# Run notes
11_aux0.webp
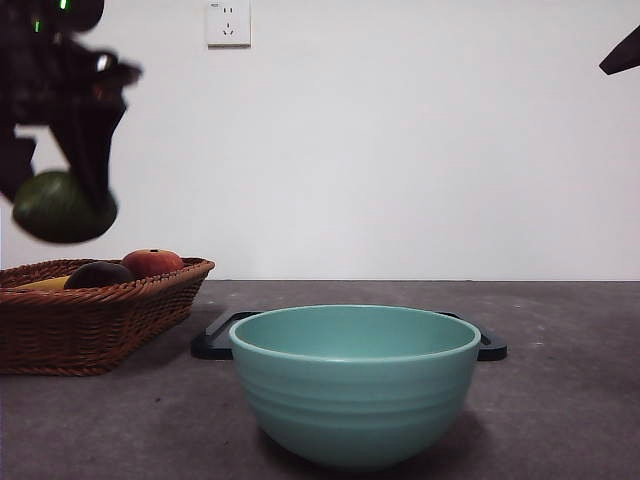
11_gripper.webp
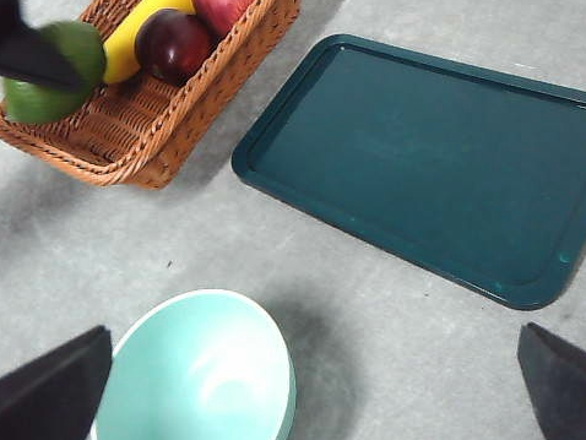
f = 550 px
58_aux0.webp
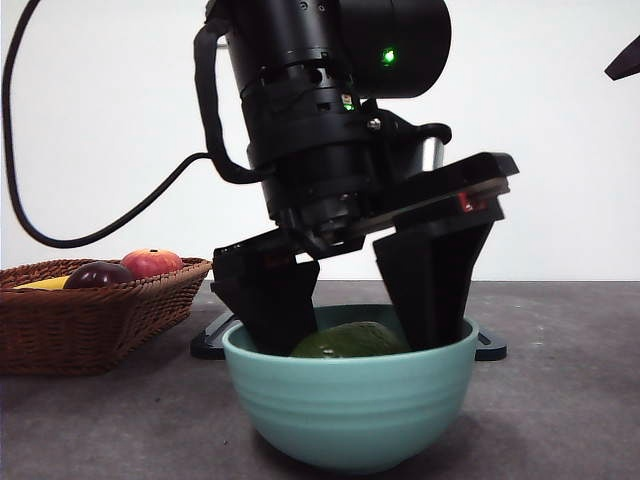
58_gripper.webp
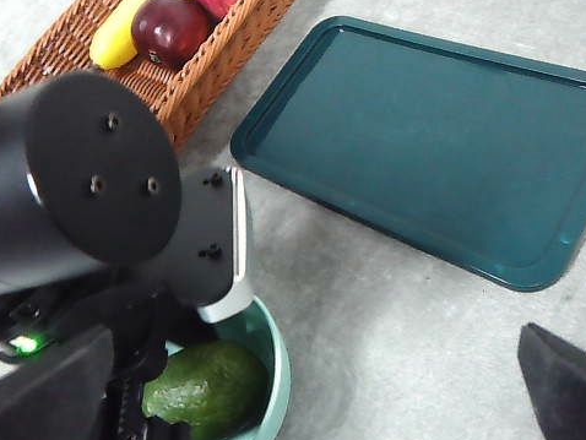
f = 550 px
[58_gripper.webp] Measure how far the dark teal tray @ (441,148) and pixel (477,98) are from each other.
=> Approximately 4.8cm
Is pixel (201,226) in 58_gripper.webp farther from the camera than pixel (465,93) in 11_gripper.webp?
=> No
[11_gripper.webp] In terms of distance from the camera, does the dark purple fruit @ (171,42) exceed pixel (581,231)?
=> Yes
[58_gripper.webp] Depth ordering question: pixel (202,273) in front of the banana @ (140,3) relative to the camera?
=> Yes
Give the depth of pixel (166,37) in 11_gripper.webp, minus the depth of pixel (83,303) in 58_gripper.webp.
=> 25.7cm
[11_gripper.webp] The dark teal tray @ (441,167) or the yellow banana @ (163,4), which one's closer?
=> The dark teal tray
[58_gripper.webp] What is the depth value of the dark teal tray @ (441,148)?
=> Approximately 38.3cm
